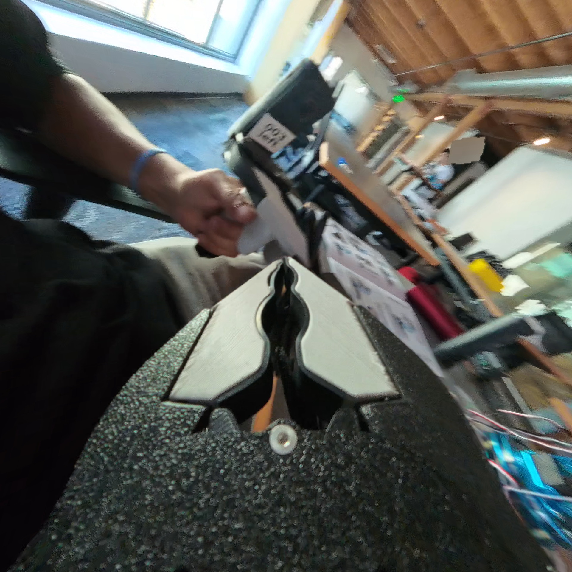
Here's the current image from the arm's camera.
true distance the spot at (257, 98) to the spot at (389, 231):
4.11 meters
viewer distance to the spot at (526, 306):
3.99 meters
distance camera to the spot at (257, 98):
3.97 meters
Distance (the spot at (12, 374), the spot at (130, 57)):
2.25 meters
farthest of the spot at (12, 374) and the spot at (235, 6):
the spot at (235, 6)
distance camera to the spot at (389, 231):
1.15 meters
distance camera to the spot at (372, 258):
0.69 meters
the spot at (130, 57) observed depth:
1.56 meters
